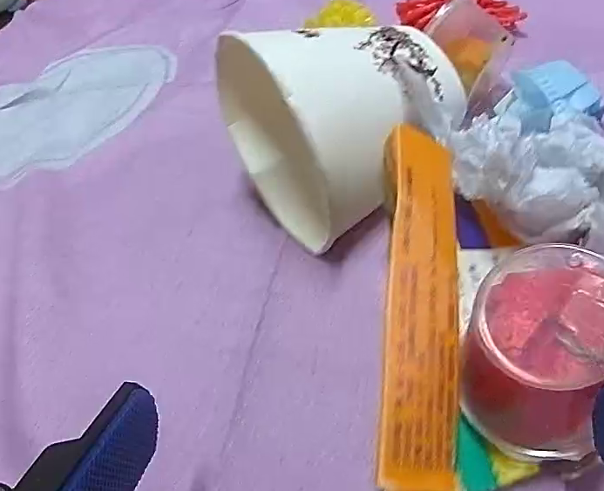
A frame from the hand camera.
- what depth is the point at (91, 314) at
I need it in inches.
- about 7.5 inches
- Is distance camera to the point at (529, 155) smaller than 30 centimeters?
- yes
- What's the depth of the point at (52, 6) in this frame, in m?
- about 0.473 meters
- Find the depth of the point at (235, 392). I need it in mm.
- about 161 millimeters
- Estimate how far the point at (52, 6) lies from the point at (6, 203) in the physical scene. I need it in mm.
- about 328 millimeters
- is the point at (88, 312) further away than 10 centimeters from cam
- yes
